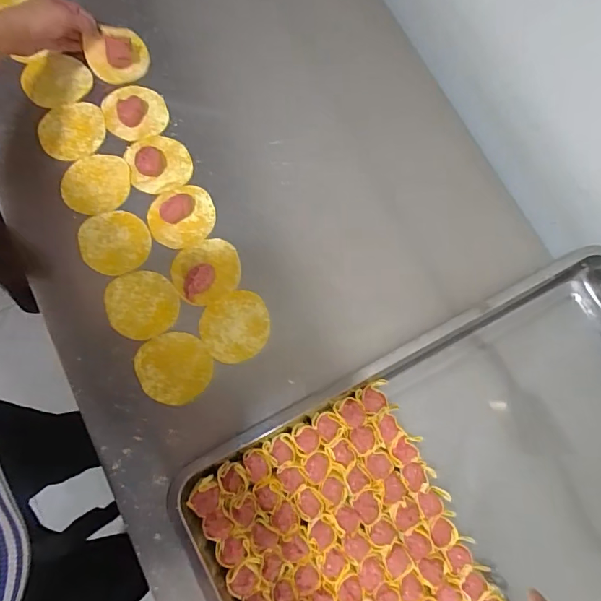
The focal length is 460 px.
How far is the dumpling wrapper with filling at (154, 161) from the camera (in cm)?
59.0
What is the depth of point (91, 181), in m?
0.58
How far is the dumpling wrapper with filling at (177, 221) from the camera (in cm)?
57.5
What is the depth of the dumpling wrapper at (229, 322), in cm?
55.0
